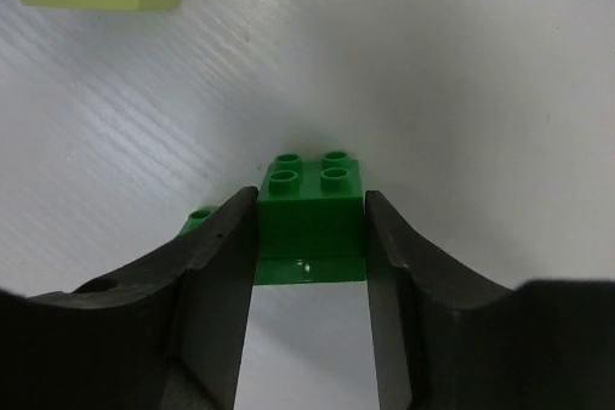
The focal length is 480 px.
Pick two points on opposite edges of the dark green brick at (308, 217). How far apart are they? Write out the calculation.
Actual size ~ 4.0 cm
Endpoints: (307, 161), (310, 283)
Apparent size = sqrt((310 - 307)**2 + (283 - 161)**2) = 122 px
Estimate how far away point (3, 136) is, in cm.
16.5
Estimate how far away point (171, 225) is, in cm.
17.4
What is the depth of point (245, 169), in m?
0.168
